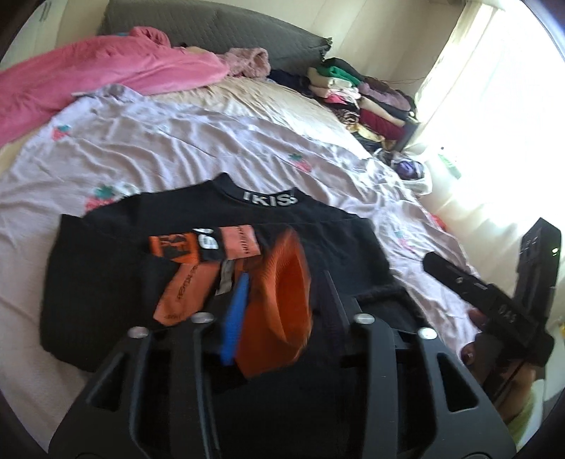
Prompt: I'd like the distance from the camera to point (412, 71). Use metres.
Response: 1.639 meters

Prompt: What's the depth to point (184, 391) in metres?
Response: 0.040 meters

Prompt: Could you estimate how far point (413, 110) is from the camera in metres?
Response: 1.654 meters

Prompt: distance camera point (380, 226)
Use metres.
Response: 0.435 meters

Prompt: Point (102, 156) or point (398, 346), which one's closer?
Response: point (398, 346)

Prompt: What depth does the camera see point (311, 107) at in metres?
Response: 1.188 meters

